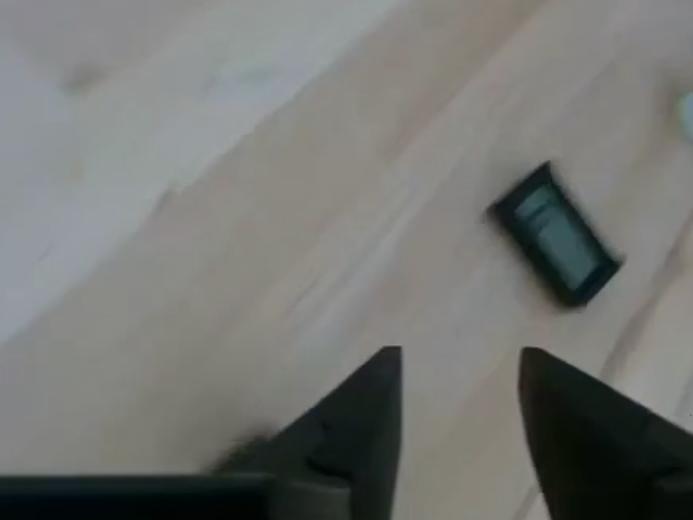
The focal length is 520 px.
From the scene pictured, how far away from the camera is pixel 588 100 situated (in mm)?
258

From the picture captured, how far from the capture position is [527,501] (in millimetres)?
210

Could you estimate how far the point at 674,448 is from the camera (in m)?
0.059

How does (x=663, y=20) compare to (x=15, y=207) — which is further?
(x=663, y=20)

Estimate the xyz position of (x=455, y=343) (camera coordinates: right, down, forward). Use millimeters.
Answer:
(46, 35, 214)

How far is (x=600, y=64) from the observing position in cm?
26.5

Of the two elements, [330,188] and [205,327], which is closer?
[205,327]

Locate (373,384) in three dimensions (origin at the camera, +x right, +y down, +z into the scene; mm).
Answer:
(5, 21, 86)

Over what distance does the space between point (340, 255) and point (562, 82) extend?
15.1cm

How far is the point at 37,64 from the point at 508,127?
18.7cm

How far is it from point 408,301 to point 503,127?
0.098 meters

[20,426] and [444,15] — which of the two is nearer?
[20,426]

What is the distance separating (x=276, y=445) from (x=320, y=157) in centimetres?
15.9

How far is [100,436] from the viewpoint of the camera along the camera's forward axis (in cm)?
17.5

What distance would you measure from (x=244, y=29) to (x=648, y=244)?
0.713 ft

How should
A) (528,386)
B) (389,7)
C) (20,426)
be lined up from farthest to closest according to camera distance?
1. (389,7)
2. (20,426)
3. (528,386)

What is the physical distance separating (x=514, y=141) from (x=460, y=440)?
139mm

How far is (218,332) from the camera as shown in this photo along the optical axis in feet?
0.625

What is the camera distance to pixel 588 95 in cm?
25.9

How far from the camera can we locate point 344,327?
0.203 metres

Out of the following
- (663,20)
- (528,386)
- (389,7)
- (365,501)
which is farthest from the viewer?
(663,20)

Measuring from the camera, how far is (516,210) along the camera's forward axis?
0.718 ft

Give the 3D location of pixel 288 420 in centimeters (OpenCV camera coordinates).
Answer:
(-2.0, 5.8, 19.1)
